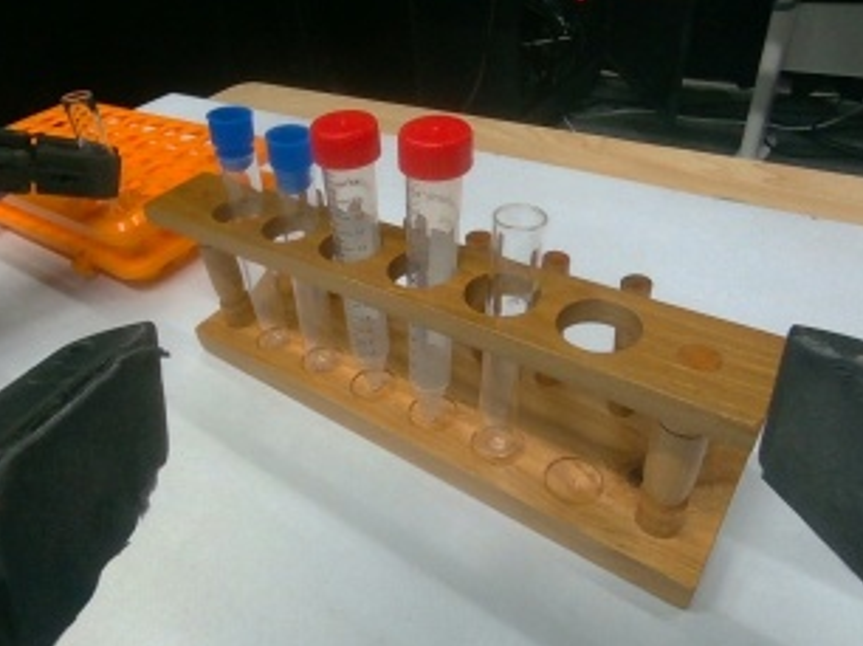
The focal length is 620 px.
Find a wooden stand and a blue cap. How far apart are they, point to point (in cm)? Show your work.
Wooden stand: pixel (621, 475), depth ≈ 21.1 cm
Blue cap: pixel (289, 150), depth ≈ 20.2 cm
Gap across the image ≈ 15.7 cm
Depth gap = 21.1 - 20.2 = 0.9 cm
Straight-line distance = √(gap across the image² + depth gap²) = √(15.7² + 0.9²) = 15.7 cm
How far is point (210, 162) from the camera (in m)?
0.385
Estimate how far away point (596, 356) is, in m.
0.158
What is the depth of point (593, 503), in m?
0.204
